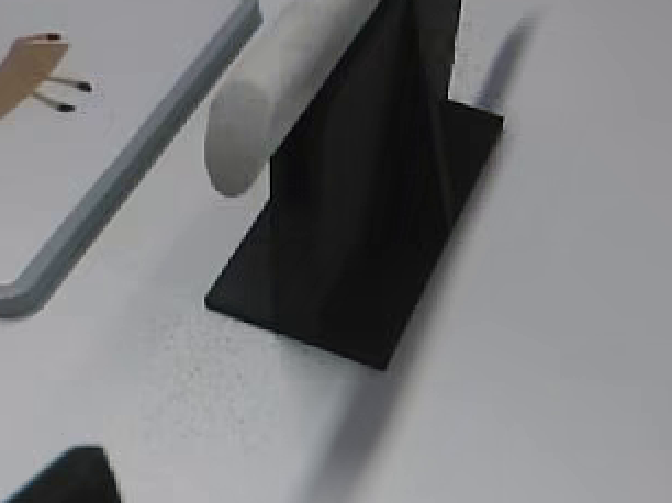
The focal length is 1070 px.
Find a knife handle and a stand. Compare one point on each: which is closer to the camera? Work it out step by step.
Knife handle: pixel (299, 60), depth ~ 30.2 cm
Stand: pixel (363, 192), depth ~ 40.1 cm
Compare the depths: 30.2 < 40.1
Answer: knife handle
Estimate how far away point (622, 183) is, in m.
0.485
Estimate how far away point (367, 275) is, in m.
0.434
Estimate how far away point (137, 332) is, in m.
0.414
